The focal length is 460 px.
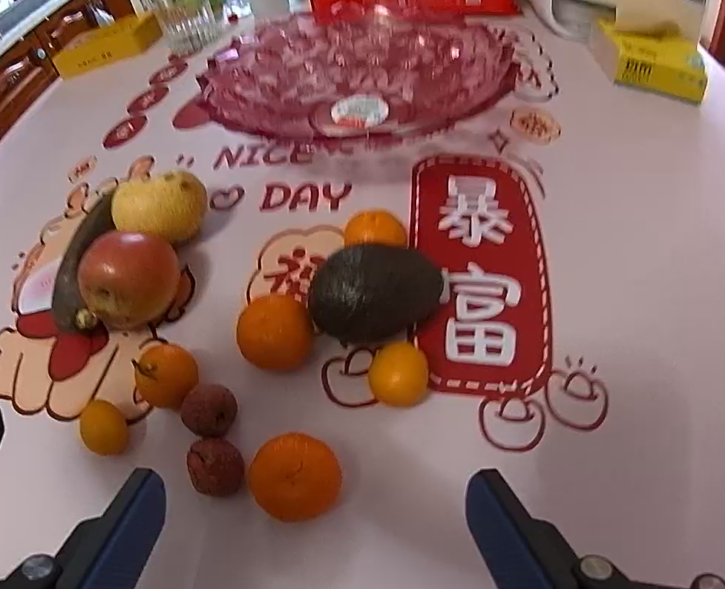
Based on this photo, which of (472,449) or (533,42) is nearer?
(472,449)

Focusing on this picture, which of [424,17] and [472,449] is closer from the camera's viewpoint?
[472,449]

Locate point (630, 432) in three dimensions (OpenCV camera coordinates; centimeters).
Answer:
(16.2, 7.5, 22.7)

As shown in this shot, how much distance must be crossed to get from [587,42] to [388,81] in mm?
318

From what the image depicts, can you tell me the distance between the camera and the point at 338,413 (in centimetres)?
24.8

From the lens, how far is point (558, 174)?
0.348 metres

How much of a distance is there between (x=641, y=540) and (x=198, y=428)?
0.854 ft

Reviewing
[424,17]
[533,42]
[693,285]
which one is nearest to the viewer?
[693,285]

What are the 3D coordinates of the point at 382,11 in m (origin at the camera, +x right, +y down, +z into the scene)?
(0.029, -0.310, 0.425)

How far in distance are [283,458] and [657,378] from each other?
0.234m

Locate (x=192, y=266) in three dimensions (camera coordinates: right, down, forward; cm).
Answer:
(-12.5, -2.3, 31.9)

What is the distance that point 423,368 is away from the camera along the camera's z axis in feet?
0.770

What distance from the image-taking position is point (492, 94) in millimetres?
303

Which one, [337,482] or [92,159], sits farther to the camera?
[92,159]

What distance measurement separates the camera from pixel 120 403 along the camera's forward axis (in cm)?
26.0

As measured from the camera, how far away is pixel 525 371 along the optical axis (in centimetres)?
25.5

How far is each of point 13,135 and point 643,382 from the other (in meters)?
0.831

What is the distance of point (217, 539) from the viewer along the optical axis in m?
0.210

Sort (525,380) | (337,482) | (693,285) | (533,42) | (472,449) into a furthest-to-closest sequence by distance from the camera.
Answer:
(533,42), (693,285), (525,380), (472,449), (337,482)

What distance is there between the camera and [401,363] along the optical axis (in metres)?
0.233

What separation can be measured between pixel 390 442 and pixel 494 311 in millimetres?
106

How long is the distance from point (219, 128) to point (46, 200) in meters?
0.208

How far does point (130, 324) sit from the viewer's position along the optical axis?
0.879ft
